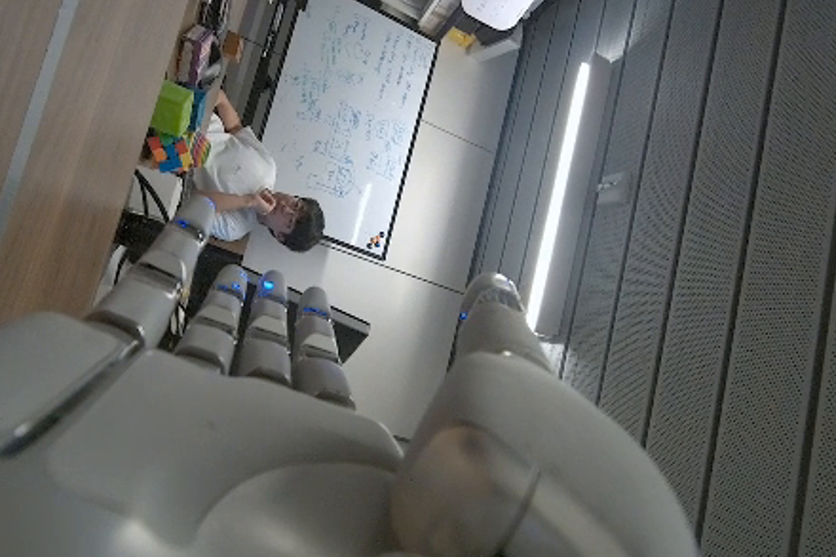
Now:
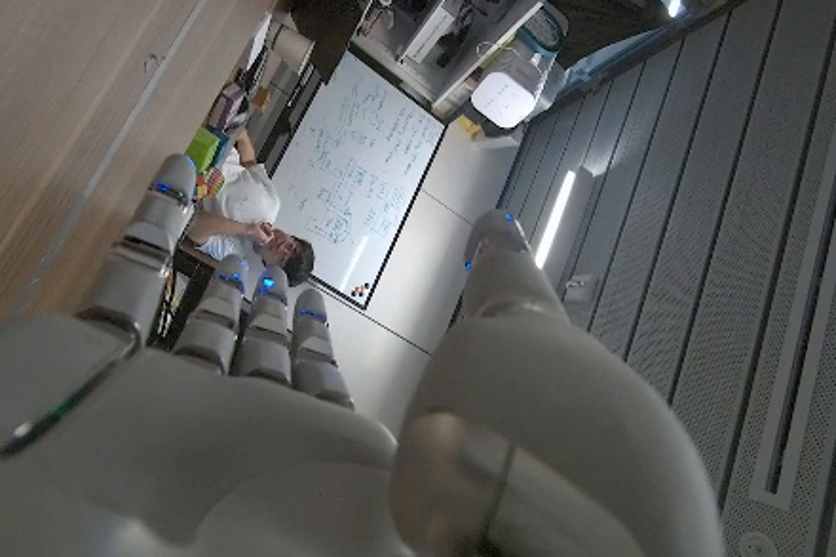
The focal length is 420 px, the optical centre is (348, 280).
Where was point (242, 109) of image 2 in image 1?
[213, 58]
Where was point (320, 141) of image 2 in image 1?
[305, 89]
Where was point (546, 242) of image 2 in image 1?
[567, 149]
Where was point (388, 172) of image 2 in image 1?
[384, 108]
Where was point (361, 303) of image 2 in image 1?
[378, 253]
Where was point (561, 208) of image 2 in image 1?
[578, 107]
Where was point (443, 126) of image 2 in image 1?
[435, 44]
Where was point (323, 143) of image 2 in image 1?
[310, 90]
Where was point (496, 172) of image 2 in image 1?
[499, 83]
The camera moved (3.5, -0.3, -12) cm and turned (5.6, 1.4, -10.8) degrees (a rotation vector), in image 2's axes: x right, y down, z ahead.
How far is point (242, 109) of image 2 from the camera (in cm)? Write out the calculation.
Same point in image 1: (213, 58)
Lens distortion: small, but non-square pixels can throw off triangulation
Estimated depth: about 108.8 cm
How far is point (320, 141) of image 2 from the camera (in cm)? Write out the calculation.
Same point in image 1: (305, 89)
Lens distortion: small, but non-square pixels can throw off triangulation
Estimated depth: about 223.2 cm
